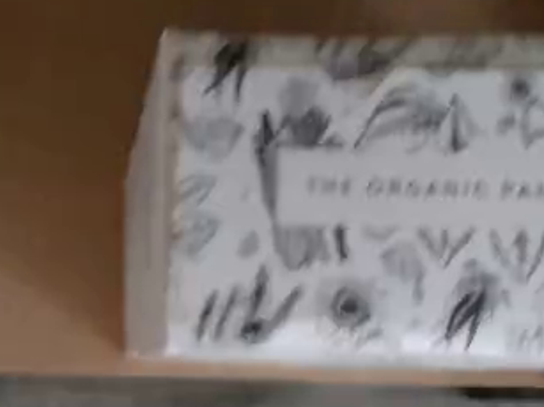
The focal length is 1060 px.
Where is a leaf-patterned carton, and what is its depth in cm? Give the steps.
Position in the image: (415, 202)
Endpoints: (401, 363), (404, 37)
Apparent span = sqrt((404 - 401)^2 + (363 - 37)^2) = 326 px
Physical span: about 6.5 cm
Distance = focal length * physical span / apparent span = 1060 * 6.5 / 326 = 21.1 cm
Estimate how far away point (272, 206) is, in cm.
20.6
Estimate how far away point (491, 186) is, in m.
0.208
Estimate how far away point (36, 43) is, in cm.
39.7
